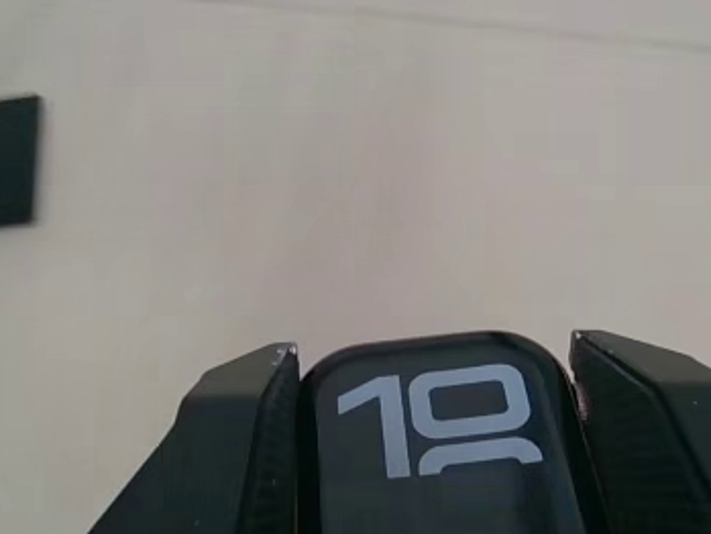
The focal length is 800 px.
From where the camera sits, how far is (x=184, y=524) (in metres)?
0.064

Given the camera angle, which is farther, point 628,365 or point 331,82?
point 331,82

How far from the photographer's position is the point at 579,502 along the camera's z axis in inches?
3.26

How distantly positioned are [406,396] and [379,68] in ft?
0.626

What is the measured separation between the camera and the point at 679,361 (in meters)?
0.085

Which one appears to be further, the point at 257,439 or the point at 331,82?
the point at 331,82

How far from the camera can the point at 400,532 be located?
8.3 centimetres

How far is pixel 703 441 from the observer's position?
0.222ft

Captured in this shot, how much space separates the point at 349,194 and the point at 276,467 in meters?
0.160

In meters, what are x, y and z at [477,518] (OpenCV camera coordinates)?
(0.013, 0.026, 0.082)

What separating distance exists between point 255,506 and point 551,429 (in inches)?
1.46

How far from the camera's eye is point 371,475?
8.7 cm

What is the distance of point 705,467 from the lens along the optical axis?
0.213 ft

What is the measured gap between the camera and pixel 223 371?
0.089 m

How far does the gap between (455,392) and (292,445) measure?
20 millimetres

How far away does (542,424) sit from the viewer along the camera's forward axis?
8.9 centimetres

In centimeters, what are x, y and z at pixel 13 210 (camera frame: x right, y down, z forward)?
(-9.8, -1.6, 22.9)

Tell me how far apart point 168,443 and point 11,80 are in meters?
0.232

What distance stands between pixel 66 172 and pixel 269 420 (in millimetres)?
187

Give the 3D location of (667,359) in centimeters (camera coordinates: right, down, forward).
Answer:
(3.3, 1.0, 8.6)
